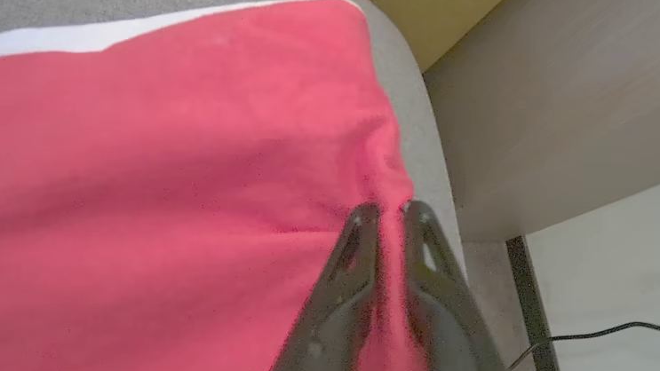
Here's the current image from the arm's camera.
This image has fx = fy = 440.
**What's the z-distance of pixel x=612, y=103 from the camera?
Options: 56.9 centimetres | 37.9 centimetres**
37.9 centimetres

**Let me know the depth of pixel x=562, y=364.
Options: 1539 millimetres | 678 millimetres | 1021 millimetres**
678 millimetres

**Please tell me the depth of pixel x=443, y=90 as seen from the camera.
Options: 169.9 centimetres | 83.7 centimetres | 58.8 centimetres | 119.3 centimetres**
58.8 centimetres

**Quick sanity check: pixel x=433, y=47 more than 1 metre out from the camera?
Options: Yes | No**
No

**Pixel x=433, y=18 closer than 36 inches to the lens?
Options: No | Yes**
Yes

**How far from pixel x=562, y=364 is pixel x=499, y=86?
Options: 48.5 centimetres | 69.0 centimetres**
48.5 centimetres

